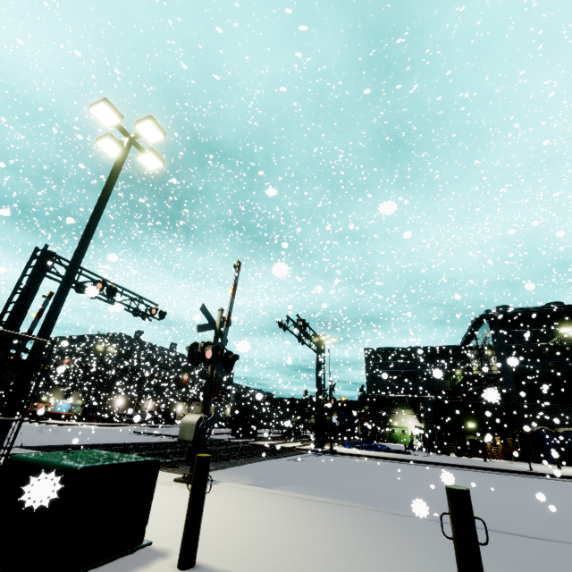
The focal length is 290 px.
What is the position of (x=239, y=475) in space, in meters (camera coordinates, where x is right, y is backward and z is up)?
(-1.75, -10.86, -7.21)

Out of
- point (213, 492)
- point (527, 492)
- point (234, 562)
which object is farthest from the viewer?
point (527, 492)

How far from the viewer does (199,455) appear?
3.88 m

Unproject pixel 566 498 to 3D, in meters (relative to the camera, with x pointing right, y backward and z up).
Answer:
(10.80, -11.02, -8.18)

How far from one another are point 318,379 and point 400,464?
864cm

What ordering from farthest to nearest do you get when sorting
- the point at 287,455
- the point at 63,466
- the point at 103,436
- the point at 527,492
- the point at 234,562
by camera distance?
the point at 103,436 → the point at 287,455 → the point at 527,492 → the point at 234,562 → the point at 63,466

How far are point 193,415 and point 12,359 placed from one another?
12441 millimetres

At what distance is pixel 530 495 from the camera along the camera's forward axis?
11.0m

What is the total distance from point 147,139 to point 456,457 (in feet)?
109

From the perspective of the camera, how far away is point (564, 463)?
19.3 meters

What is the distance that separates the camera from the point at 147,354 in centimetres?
5881

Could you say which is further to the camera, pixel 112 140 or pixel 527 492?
pixel 527 492

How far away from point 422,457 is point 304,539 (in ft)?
71.5

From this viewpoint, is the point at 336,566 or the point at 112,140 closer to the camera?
the point at 336,566

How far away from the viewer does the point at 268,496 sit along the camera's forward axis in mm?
6984

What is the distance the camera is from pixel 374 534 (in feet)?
16.1

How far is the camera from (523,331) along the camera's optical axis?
102 feet

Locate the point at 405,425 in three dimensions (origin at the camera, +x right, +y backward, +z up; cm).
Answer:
(1876, -4497, -2199)

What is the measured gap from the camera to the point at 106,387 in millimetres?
48844

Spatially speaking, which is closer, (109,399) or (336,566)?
(336,566)

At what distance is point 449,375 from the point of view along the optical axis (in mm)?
45562

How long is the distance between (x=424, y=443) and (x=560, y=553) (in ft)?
101

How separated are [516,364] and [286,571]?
4953 mm
